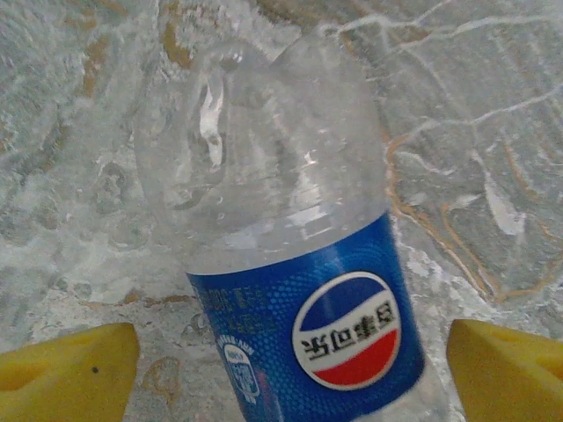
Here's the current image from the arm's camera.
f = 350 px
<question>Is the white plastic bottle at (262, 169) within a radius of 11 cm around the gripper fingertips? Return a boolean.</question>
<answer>true</answer>
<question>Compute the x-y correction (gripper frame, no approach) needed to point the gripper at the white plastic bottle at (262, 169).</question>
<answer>1.1 cm to the left, 3.0 cm up</answer>
